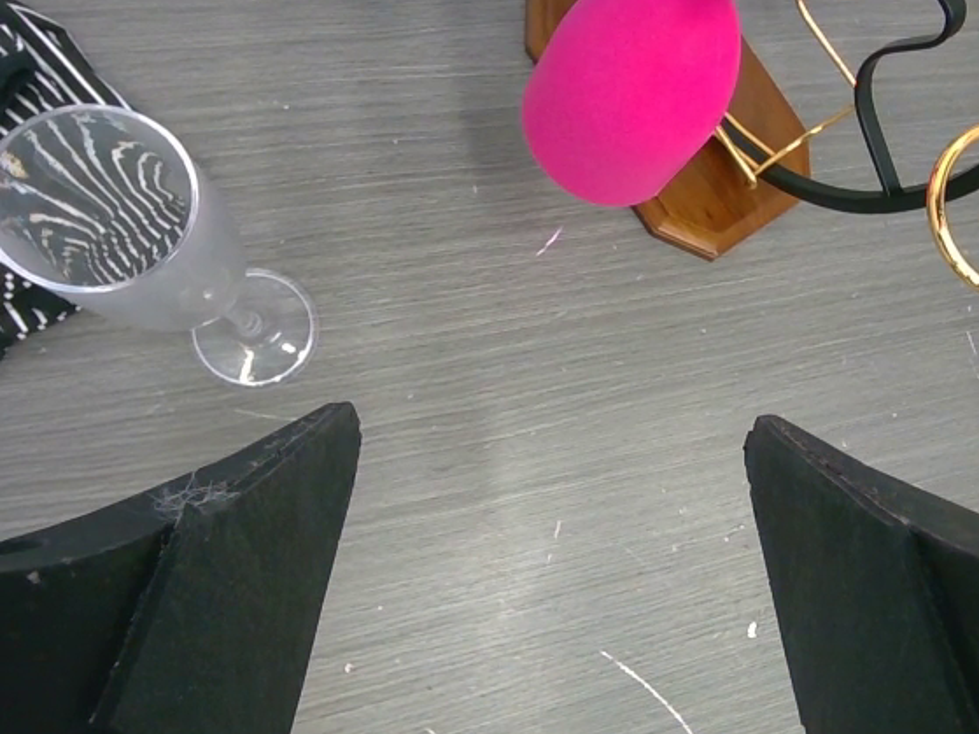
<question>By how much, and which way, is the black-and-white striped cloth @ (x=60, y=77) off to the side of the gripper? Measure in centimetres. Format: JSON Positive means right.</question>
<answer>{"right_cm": -26.8}</answer>
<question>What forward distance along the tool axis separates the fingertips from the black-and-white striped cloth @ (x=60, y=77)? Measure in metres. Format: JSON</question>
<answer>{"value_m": 0.259}</answer>
